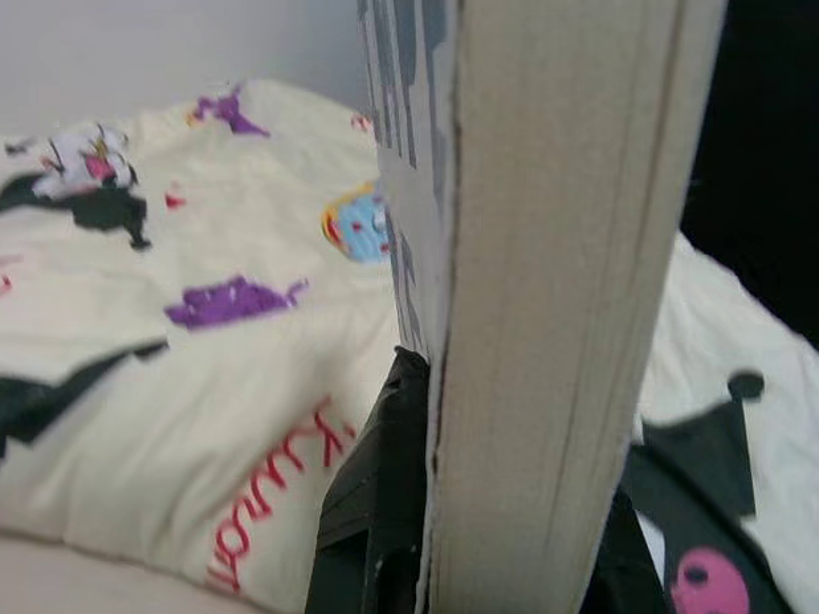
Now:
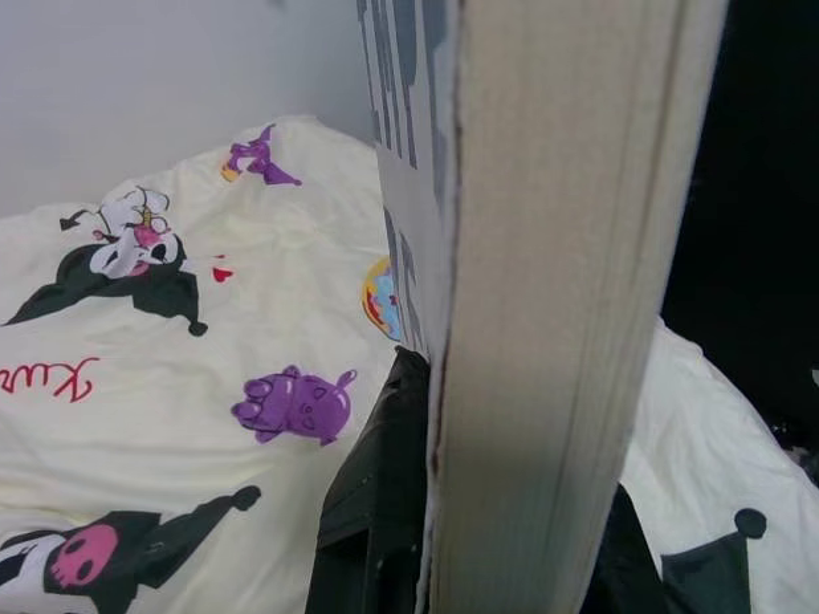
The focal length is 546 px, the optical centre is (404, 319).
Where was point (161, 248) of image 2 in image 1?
[112, 177]
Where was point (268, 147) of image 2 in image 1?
[237, 101]
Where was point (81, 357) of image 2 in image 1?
[2, 256]
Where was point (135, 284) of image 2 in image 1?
[79, 203]
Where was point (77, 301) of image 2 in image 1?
[10, 214]
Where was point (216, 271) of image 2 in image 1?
[169, 199]
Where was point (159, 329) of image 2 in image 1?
[98, 242]
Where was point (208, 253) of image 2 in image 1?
[163, 184]
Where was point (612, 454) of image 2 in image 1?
on the gripper
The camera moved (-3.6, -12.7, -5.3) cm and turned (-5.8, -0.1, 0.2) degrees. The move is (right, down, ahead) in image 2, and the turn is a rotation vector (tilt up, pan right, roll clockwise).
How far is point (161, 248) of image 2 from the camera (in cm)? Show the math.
In image 1: (112, 177)
Lens distortion: small
With the camera's turn undone = (112, 177) rotated by (5.8, 0.1, -0.2) degrees = (103, 117)
Parallax in y = 117 - 248 = -131 px
Pixels from centre = 117 - 319 = -202 px
Depth = (focal length * move down - pixels from centre * move ahead) / parallax = (546 * (-12.7) - (-202) * (-5.3)) / (-131) = (-6934.2 - 1070.6) / (-131) = -8004.8 / (-131) = 61.1 cm
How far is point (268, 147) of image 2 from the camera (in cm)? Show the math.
In image 1: (237, 101)
Lens distortion: small
With the camera's turn undone = (237, 101) rotated by (5.8, 0.1, -0.2) degrees = (229, 35)
Parallax in y = 35 - 147 = -112 px
Pixels from centre = 35 - 319 = -284 px
Depth = (focal length * move down - pixels from centre * move ahead) / parallax = (546 * (-12.7) - (-284) * (-5.3)) / (-112) = (-6934.2 - 1505.2) / (-112) = -8439.4 / (-112) = 75.4 cm
